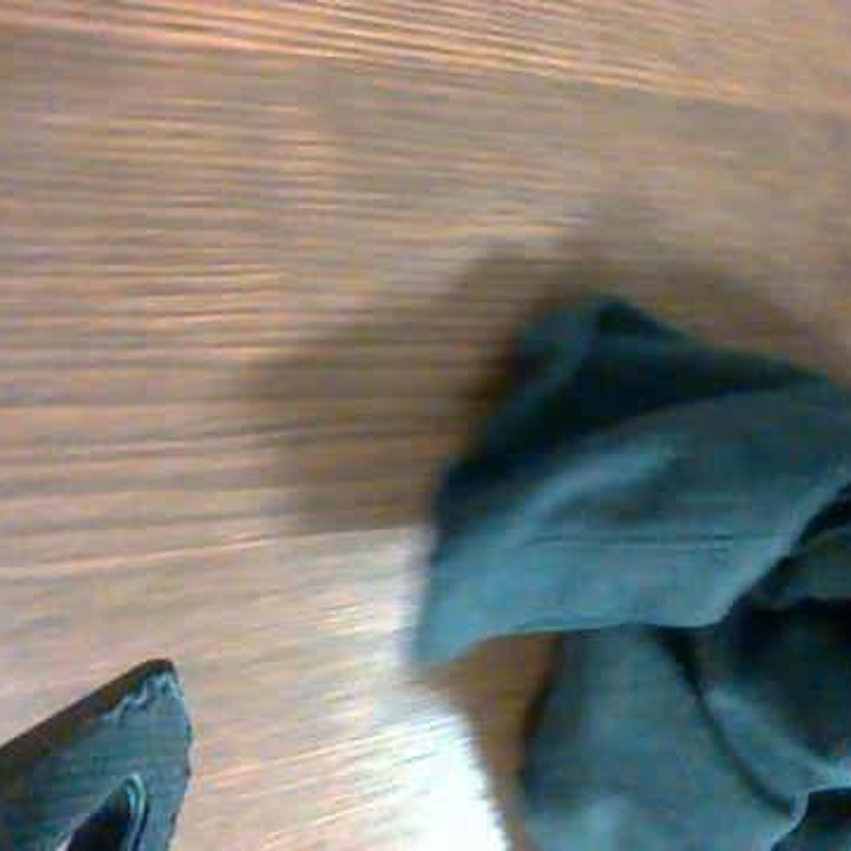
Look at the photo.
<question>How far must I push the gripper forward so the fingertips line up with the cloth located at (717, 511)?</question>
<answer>It's 6.8 centimeters.</answer>
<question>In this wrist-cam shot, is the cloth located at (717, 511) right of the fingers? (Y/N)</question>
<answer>Y.</answer>
